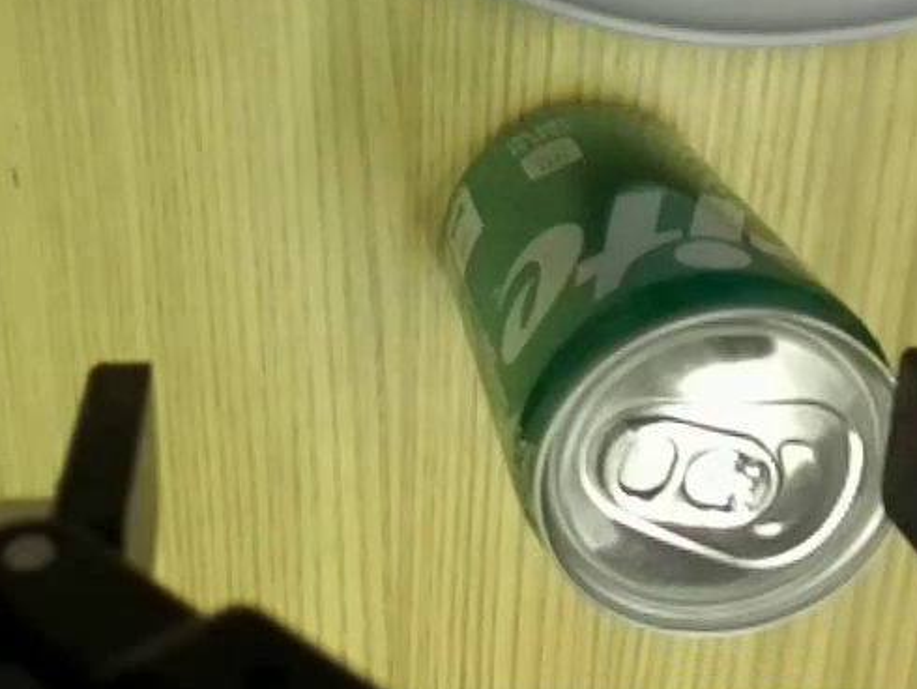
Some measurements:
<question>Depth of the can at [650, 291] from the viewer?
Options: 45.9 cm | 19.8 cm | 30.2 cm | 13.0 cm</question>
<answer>19.8 cm</answer>
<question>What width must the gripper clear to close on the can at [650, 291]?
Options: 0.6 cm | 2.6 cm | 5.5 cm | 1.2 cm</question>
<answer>5.5 cm</answer>
